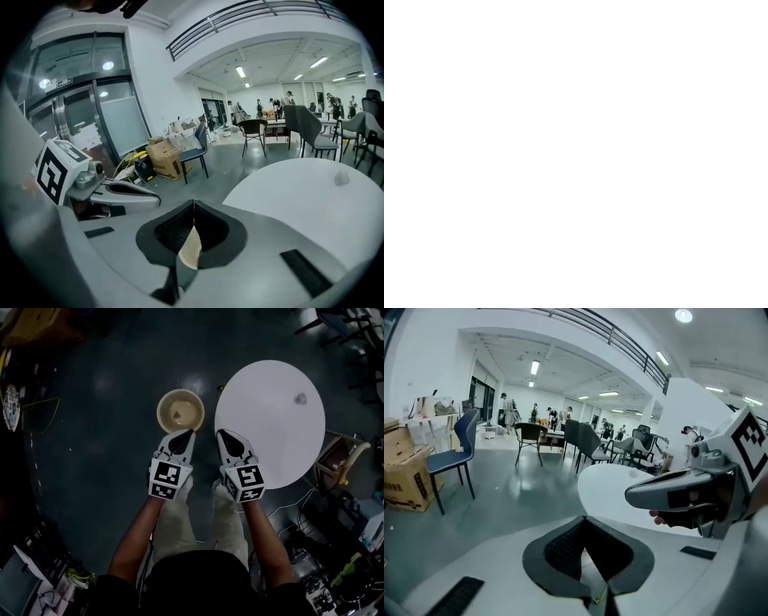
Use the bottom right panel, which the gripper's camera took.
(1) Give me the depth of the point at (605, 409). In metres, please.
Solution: 5.237 metres
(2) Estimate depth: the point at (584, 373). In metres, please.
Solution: 3.378 metres
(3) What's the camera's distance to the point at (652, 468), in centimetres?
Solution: 287.9 centimetres
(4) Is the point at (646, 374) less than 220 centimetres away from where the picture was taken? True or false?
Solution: false
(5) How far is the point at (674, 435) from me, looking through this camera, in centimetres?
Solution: 304.0 centimetres
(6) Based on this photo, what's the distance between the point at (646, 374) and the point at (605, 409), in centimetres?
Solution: 268.4 centimetres
